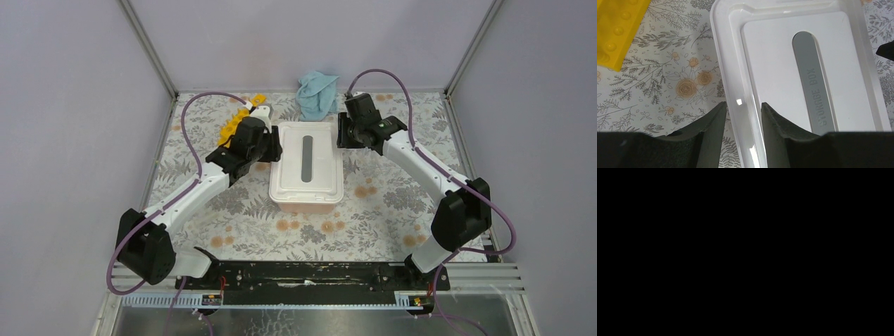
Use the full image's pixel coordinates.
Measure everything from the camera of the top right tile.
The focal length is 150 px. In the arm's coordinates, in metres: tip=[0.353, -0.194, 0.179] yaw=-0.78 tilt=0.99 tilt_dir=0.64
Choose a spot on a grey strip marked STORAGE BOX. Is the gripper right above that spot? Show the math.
Grey strip marked STORAGE BOX: at (812, 84)
Going straight down, the gripper lands at: (741, 104)
Gap right in the image ≈ 0.089 m
Gap up in the image ≈ 0.024 m
Image right, in the arm's axes = (cos(yaw), sin(yaw)) = (cos(-0.78), sin(-0.78)) = (0.711, -0.703)
Image up, in the arm's axes = (-sin(yaw), cos(yaw)) = (0.703, 0.711)
Move = gap right × image right + gap up × image up = 0.089 × (0.711, -0.703) + 0.024 × (0.703, 0.711) = (0.080, -0.046) m
Goal = tip + move = (0.353, -0.194) + (0.080, -0.046) = (0.433, -0.240) m
Distance to move = √(0.080² + (-0.046)²) = 0.092 m
Lined up (within 0.02 m)? 0.092 ≥ 0.02, so no
